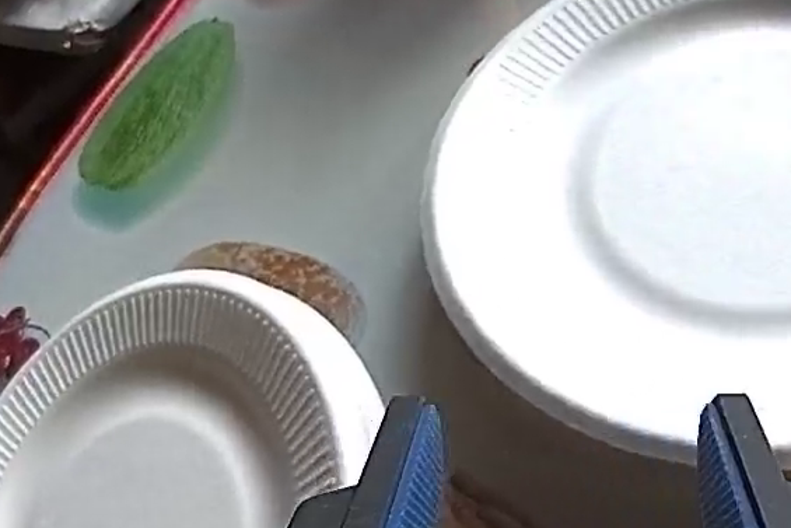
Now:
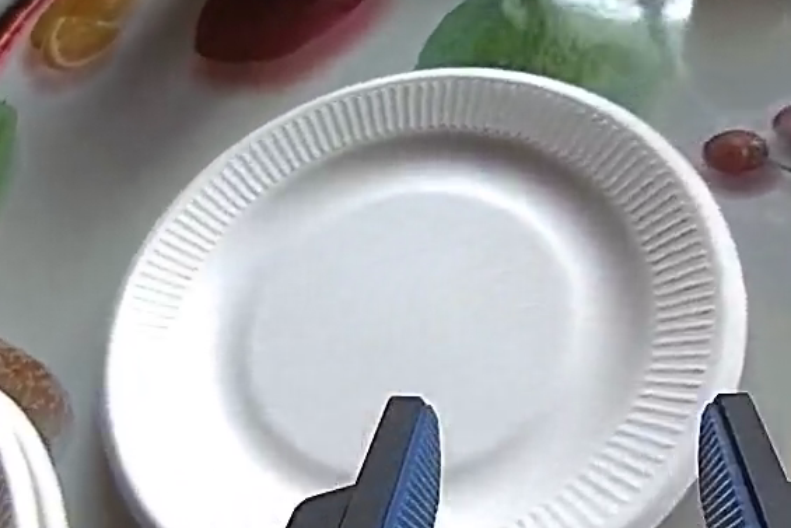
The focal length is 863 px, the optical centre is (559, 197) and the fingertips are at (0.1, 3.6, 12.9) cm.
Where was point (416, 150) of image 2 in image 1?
[732, 11]
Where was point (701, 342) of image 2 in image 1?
out of view
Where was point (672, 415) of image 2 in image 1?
out of view
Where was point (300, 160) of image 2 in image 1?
[610, 23]
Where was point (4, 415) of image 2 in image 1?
[285, 307]
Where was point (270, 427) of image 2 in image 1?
[631, 269]
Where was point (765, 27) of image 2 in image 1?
out of view
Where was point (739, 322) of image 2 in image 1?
out of view
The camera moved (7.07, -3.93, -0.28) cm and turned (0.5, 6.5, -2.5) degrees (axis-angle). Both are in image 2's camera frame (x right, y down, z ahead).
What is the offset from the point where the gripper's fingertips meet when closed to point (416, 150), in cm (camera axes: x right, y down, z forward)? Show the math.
In image 1: (732, 11)
Lens distortion: small
With the camera's turn undone = (732, 11) rotated by (-0.5, -6.5, 2.5) degrees = (639, 27)
Parallax in x = 639 - 416 = 223 px
Pixels from centre = 639 - 559 = 80 px
Depth = (focal length * move right - pixels from centre * move ahead) / parallax = (863 * 7.07 - 80 * (-0.28)) / 223 = (6101.41 - (-22.4)) / 223 = 6123.81 / 223 = 27.5 cm
Right of the camera = (x - centre x) * depth / focal length = (416 - 559) * 27.5 / 863 = -4.6 cm
Down from the camera = (y - centre y) * depth / focal length = (150 - 197) * 27.5 / 863 = -1.5 cm
Offset = (right, down, depth) - fingertips = (-4.6, -1.5, 27.5) - (0.1, 3.6, 12.9) = (-4.7, -5.1, 14.6) cm
Between the fingers? no
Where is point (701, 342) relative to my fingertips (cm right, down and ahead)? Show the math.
In image 1: out of view, so can't triangulate
Estimated depth ≈ 20.8 cm
Right of the camera = (x - centre x) * depth / focal length = (701 - 559) * 20.8 / 863 = 3.4 cm
Down from the camera = (y - centre y) * depth / focal length = (342 - 197) * 20.8 / 863 = 3.5 cm
Offset = (right, down, depth) - fingertips = (3.4, 3.5, 20.8) - (0.1, 3.6, 12.9) = (3.3, -0.1, 7.9) cm
Between the fingers? no
